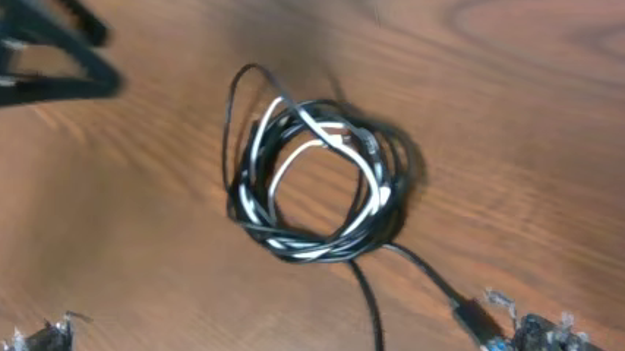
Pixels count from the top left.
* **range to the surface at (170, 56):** 521 millimeters
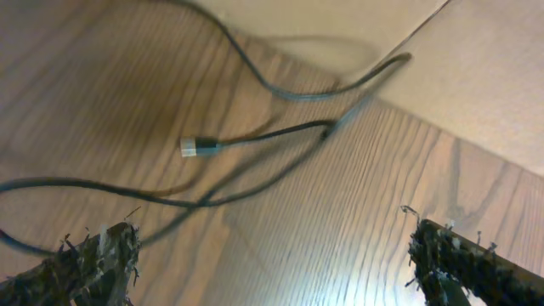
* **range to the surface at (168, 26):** 278 millimeters
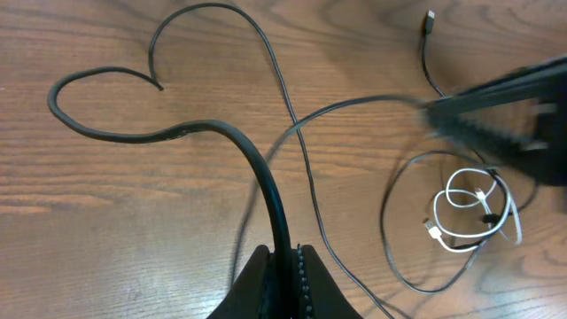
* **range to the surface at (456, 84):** 500 millimeters
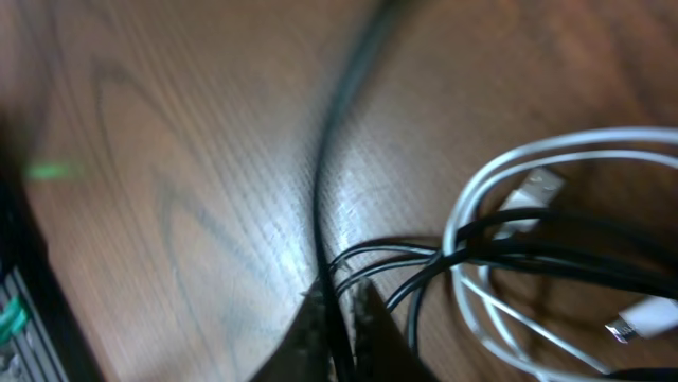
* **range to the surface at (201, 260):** 227 millimeters
